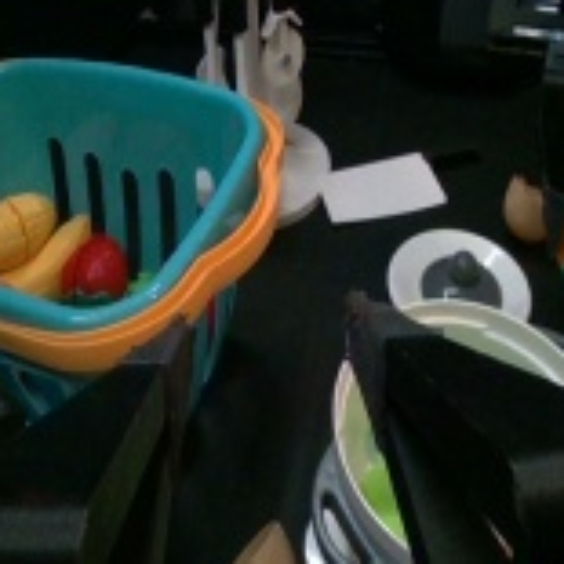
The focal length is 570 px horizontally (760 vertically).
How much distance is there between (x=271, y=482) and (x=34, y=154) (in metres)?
0.250

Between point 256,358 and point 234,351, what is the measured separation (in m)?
0.016

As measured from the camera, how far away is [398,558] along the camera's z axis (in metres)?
0.213

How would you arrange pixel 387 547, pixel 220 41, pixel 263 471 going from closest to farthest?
pixel 387 547, pixel 263 471, pixel 220 41

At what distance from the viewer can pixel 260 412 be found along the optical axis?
1.176ft

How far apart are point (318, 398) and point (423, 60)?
33.2 centimetres

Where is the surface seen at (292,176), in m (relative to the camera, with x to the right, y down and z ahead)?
(0.009, -0.068, 0.490)

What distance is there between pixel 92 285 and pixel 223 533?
0.153 metres

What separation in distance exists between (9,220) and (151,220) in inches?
3.87

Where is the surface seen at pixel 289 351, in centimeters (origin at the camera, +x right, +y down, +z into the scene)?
(0.5, 3.4, 38.6)

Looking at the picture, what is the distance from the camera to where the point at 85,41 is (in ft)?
2.023

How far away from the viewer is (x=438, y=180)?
484 millimetres

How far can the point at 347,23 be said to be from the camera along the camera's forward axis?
668 millimetres

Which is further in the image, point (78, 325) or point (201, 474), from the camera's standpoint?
point (201, 474)

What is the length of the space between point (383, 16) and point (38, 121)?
41.5cm

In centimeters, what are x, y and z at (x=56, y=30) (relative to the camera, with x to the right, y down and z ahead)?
(-23.5, -19.6, 57.3)

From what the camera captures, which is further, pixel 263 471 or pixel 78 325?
pixel 263 471

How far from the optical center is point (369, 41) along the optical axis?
0.636m

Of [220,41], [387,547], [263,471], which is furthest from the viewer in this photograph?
[220,41]

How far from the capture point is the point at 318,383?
0.369 m

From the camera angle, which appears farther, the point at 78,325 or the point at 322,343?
the point at 322,343

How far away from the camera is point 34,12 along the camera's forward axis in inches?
21.34

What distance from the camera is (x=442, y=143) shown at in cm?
51.6
